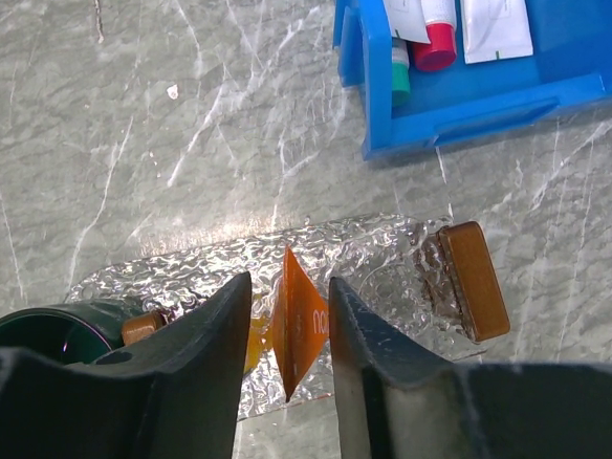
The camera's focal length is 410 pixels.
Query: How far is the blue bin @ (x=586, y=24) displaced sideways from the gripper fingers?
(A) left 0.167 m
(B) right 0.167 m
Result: B
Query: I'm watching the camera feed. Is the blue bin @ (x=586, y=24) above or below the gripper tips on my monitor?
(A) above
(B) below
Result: A
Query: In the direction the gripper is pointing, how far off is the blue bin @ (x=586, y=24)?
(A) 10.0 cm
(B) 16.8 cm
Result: B
